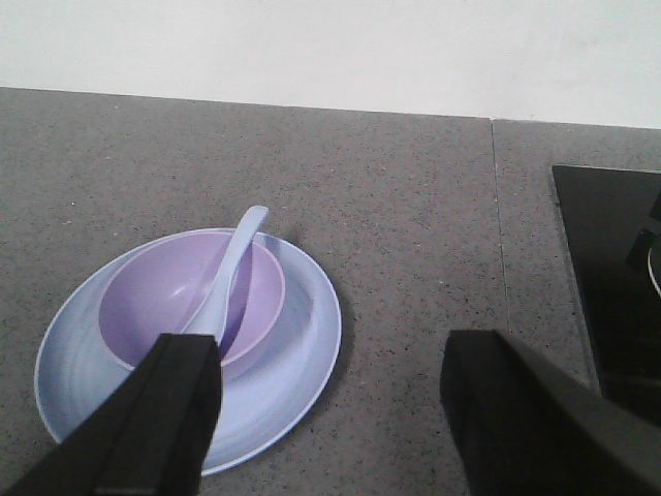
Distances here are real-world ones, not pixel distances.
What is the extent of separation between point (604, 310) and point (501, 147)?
0.833 ft

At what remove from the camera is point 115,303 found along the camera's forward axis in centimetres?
38.6

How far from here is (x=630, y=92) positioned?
1.996 ft

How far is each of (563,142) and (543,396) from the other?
600 mm

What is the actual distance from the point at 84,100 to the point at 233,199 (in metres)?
0.346

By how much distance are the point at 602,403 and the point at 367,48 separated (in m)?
0.608

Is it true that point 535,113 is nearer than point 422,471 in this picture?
No

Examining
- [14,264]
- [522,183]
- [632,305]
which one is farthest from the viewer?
[522,183]

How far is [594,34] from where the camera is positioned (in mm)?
574

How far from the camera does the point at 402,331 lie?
0.417 m

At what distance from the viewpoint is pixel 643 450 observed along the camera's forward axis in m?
0.070

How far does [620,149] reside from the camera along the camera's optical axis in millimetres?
602

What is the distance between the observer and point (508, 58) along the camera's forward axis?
608 mm

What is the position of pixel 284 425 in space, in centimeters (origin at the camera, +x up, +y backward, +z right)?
(-12.5, -33.7, -3.0)

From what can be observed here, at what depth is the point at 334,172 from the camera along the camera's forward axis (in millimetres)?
587

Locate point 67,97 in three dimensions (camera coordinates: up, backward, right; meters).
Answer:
(0.198, -0.746, -0.380)

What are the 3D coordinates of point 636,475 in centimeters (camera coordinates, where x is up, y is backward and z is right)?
(-3.0, -6.3, 3.7)

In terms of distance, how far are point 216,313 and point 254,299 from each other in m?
0.036

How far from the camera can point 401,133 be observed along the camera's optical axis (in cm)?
64.2

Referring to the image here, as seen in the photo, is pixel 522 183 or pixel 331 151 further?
pixel 331 151

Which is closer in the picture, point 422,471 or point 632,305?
point 422,471

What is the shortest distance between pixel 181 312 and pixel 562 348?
0.307 metres

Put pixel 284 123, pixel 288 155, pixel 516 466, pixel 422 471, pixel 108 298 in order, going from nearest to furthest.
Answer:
pixel 516 466
pixel 422 471
pixel 108 298
pixel 288 155
pixel 284 123
